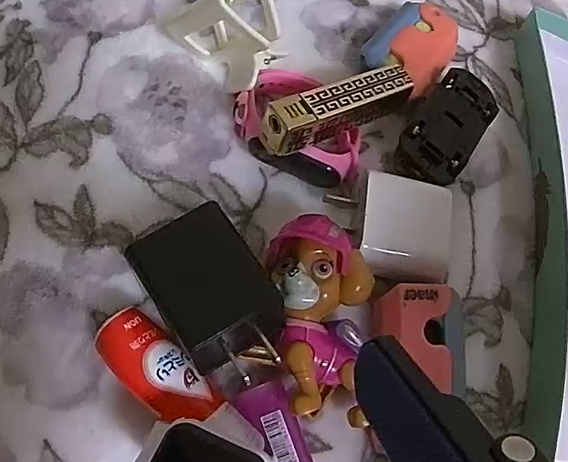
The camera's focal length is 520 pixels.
Depth estimate for the red tube at column 158, row 363, please.
Answer: 7.0 inches
Identify the one closer to the camera: pixel column 373, row 49 or the pink dog figurine at column 313, row 313.
Answer: The pink dog figurine at column 313, row 313
The black toy car at column 447, row 128 is further than the black charger at column 200, row 279 by how much?
Answer: 2.2 inches
Give me the range from the camera to the white adapter at column 405, row 225.
Answer: 8.5 inches
Tell me the distance from the viewpoint to the gold bar at column 343, row 116.
Answer: 8.6 inches
Range to the cream clip at column 234, row 23?
Answer: 8.4 inches
please estimate depth for pixel column 22, row 94
Answer: 9.0 inches
